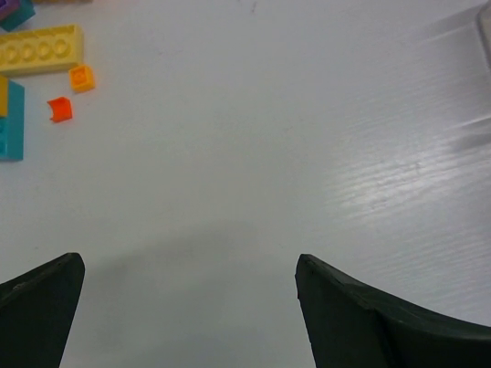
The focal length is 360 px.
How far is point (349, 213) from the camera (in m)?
0.24
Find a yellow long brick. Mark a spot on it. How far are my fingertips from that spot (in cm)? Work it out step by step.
Where the fingertips would meet: at (187, 261), depth ~ 14.9 cm
Yellow long brick: at (51, 48), depth ~ 28.7 cm
Ahead = object depth - fingertip depth = 28.7 - 14.9 = 13.8 cm
Right of the fingertips ~ -11.6 cm
Down from the fingertips ~ -15.7 cm
Straight-line distance = sqrt(ahead**2 + right**2 + down**2) = sqrt(13.8**2 + (-11.6)**2 + (-15.7)**2) = 23.9 cm
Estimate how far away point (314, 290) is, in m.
0.13
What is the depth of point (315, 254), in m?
0.25
